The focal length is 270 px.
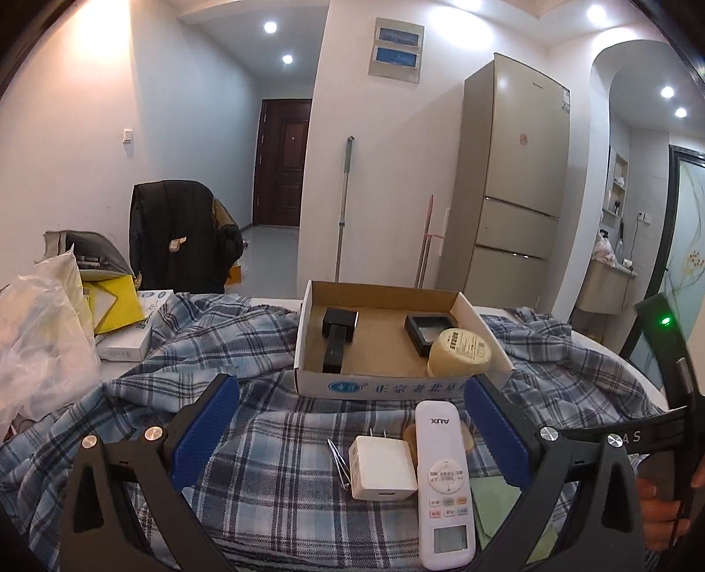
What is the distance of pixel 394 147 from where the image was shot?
1.464 metres

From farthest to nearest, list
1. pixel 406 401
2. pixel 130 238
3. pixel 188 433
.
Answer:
pixel 130 238 → pixel 406 401 → pixel 188 433

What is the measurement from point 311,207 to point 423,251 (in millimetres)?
733

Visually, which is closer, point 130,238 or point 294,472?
point 294,472

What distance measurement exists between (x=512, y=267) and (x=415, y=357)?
1.246 meters

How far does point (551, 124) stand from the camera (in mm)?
909

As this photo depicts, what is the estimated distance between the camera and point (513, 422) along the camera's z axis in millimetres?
70

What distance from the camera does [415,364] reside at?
0.317 m

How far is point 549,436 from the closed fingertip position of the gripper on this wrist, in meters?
0.095

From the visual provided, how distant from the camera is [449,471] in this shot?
159 millimetres

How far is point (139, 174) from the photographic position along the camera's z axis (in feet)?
4.473

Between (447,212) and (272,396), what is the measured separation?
167.8cm

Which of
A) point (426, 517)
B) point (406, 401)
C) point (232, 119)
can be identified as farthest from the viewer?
point (232, 119)

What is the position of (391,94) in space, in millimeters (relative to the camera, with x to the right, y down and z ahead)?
(242, -1250, 1312)

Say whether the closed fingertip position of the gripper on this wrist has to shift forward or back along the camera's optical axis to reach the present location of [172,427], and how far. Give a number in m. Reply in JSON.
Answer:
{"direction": "back", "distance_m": 0.067}

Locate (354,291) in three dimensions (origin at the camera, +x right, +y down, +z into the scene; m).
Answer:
(0.003, -0.008, 0.403)

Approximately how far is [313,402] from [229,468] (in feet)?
0.371

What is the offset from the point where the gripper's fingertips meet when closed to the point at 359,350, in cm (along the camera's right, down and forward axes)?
(1.0, 3.0, 19.9)

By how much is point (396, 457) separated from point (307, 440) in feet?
0.251

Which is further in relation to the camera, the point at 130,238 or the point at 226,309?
the point at 130,238

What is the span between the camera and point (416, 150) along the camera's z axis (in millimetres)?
1467

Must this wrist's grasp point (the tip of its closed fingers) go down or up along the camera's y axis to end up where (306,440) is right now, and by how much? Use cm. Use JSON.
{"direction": "down", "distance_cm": 8.7}

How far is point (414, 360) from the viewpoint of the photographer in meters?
0.324

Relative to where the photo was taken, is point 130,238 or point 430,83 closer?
point 130,238

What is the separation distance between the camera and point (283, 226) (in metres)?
4.200

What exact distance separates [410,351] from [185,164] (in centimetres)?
264.6

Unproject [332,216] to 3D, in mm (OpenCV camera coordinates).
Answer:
(-123, -505, 1637)
